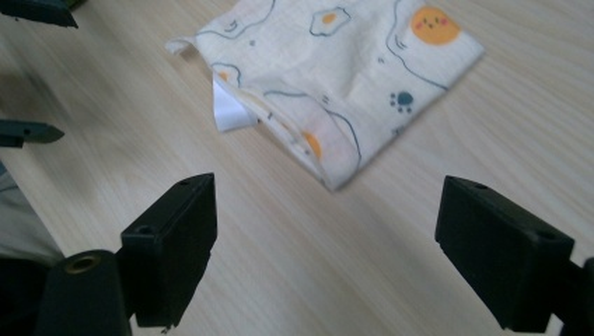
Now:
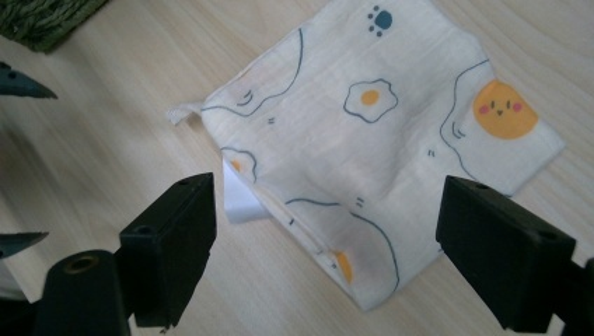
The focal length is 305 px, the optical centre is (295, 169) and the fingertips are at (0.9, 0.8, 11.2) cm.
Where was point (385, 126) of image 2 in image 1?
[341, 37]
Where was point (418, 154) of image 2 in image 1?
[370, 62]
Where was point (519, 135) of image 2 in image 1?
[447, 41]
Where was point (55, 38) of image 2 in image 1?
[74, 0]
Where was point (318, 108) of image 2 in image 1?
[289, 32]
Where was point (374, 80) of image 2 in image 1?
[333, 9]
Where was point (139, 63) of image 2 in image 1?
[144, 17]
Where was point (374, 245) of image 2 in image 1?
[338, 127]
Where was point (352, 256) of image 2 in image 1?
[320, 135]
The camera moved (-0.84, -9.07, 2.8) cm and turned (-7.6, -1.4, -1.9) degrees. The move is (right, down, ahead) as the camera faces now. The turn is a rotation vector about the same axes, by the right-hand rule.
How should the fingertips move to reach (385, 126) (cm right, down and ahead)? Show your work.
Match in image 1: (341, 37)
Lens distortion: small
Without the rotation = (341, 37) rotated by (7.6, 1.4, 1.9) degrees = (358, -13)
Shift in y = -13 − 126 = -139 px
Pixels from centre = -13 − 169 = -182 px
Depth = (focal length × move down − pixels from centre × move ahead) ÷ shift = (305 × (-9.07) − (-182) × 2.8) ÷ (-139) = (-2766.35 − (-509.6)) ÷ (-139) = -2256.75 ÷ (-139) = 16.2 cm
Right of the camera = (x − centre x) × depth ÷ focal length = (385 − 295) × 16.2 ÷ 305 = 4.8 cm
Down from the camera = (y − centre y) × depth ÷ focal length = (126 − 169) × 16.2 ÷ 305 = -2.3 cm
Offset = (right, down, depth) − fingertips = (4.8, -2.3, 16.2) − (0.9, 0.8, 11.2) = (3.9, -3.1, 5.0) cm
Would closing now pinch that exact spot? no
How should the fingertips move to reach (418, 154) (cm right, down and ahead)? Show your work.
Match in image 1: (370, 62)
Lens distortion: small
Without the rotation = (370, 62) rotated by (7.6, 1.4, 1.9) degrees = (387, 16)
Shift in y = 16 − 154 = -138 px
Pixels from centre = 16 − 169 = -153 px
Depth = (focal length × move down − pixels from centre × move ahead) ÷ shift = (305 × (-9.07) − (-153) × 2.8) ÷ (-138) = (-2766.35 − (-428.4)) ÷ (-138) = -2337.95 ÷ (-138) = 16.9 cm
Right of the camera = (x − centre x) × depth ÷ focal length = (418 − 295) × 16.9 ÷ 305 = 6.8 cm
Down from the camera = (y − centre y) × depth ÷ focal length = (154 − 169) × 16.9 ÷ 305 = -0.8 cm
Offset = (right, down, depth) − fingertips = (6.8, -0.8, 16.9) − (0.9, 0.8, 11.2) = (5.9, -1.6, 5.7) cm
Would closing now pinch that exact spot? no
